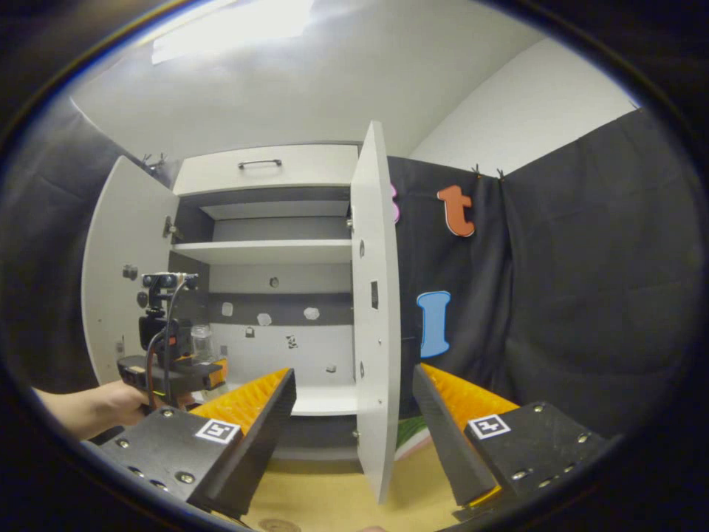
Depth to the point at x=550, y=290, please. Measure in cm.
Measured from the camera, the point at x=550, y=290 is 77.1 centimetres away.
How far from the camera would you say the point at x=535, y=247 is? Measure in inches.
The depth of the point at x=535, y=247 is 34.8 inches.
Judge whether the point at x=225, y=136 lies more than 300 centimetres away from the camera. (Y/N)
N.
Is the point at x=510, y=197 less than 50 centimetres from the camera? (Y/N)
N.
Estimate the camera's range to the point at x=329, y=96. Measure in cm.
The distance from the camera to the point at x=329, y=96 is 155.4 centimetres.
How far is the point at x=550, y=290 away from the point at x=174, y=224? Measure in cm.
From the point at x=550, y=290 to the point at x=174, y=224 it is 137.2 centimetres.
